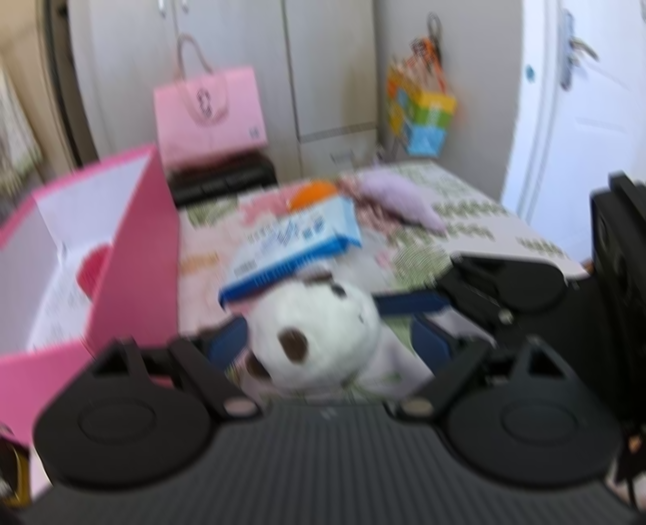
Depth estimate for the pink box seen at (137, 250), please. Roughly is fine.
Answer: 17 centimeters.
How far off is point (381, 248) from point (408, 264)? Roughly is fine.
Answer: 5 centimeters.
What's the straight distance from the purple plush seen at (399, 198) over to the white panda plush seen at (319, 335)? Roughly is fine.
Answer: 19 centimeters.
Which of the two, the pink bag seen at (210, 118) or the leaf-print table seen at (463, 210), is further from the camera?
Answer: The pink bag.
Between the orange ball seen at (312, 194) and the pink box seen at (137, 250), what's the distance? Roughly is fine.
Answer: 17 centimeters.
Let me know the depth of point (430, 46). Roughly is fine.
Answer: 67 centimeters.
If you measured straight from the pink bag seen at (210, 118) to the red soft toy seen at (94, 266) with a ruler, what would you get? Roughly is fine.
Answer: 66 centimeters.
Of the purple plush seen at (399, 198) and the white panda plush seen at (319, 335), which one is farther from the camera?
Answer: The purple plush.
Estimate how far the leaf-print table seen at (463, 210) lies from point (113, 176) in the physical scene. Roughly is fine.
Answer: 43 centimeters.
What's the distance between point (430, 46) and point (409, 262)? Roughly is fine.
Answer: 73 centimeters.
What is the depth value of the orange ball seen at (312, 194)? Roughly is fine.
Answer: 29 centimeters.
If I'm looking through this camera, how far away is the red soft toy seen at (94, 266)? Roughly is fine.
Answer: 24 centimeters.
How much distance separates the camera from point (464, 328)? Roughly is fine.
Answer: 21 centimeters.
